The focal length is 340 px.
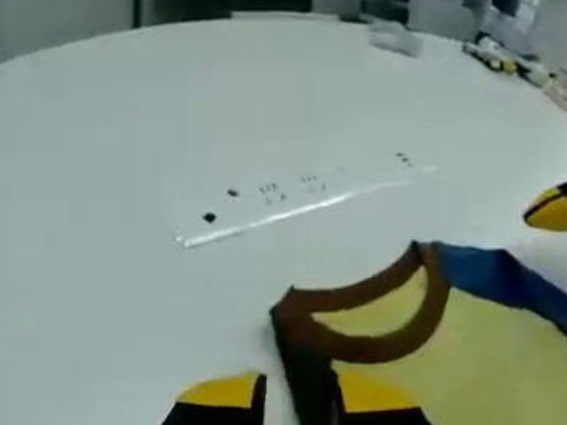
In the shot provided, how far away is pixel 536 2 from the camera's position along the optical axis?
114.14 inches

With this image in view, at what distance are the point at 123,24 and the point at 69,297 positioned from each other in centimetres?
231.8

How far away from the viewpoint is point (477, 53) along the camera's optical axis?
907 mm

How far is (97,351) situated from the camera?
0.571ft

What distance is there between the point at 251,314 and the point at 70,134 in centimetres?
29.4

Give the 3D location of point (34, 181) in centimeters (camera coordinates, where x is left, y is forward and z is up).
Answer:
(24.5, 26.4, 3.3)

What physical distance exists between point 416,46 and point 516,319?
70.5cm

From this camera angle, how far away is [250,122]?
1.217 ft

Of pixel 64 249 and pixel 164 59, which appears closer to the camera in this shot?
pixel 64 249

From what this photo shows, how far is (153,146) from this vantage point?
12.57 inches

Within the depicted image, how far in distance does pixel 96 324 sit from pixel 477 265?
30.3 cm

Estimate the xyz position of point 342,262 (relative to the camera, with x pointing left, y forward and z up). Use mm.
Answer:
(-44, 251, -38)

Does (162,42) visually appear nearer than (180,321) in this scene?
No

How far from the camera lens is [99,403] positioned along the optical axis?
151mm

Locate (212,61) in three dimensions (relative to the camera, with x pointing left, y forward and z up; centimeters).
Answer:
(11.6, 49.5, 24.3)

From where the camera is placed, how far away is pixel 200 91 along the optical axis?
0.415m

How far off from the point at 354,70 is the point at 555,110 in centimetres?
76.3

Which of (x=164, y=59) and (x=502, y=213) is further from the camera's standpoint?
(x=164, y=59)

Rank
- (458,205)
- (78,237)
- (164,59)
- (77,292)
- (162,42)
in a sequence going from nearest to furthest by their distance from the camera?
(77,292) → (78,237) → (458,205) → (164,59) → (162,42)

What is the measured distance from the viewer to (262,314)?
0.212 metres

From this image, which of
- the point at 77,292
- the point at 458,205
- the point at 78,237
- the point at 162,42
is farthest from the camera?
the point at 162,42

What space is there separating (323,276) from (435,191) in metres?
0.178

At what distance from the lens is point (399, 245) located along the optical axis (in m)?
0.271
